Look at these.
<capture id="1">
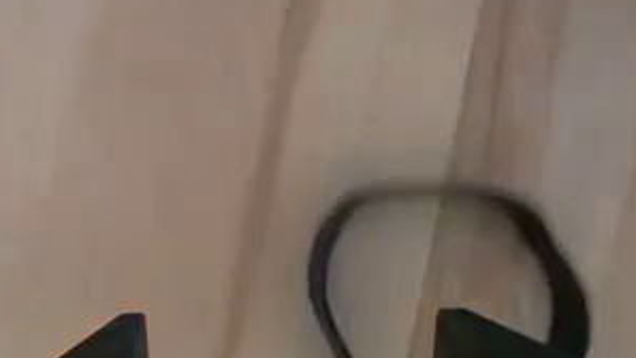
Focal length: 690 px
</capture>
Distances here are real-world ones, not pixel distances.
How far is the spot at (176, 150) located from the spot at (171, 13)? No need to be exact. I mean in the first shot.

3 centimeters.

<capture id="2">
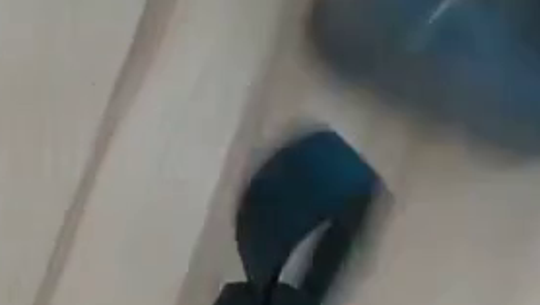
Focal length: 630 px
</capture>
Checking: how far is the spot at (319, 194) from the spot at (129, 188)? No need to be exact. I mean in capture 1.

5 centimeters.

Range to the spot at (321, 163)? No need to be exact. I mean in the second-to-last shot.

18 centimeters.

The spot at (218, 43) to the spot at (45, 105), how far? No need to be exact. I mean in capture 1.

5 centimeters.

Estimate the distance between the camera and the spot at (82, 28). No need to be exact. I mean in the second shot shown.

22 centimeters.

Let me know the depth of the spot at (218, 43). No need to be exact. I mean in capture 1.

17 centimeters.

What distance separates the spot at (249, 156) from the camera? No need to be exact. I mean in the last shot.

24 centimeters.

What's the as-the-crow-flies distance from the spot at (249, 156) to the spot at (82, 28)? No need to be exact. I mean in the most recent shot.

8 centimeters.

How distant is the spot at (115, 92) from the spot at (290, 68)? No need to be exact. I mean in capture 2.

7 centimeters.

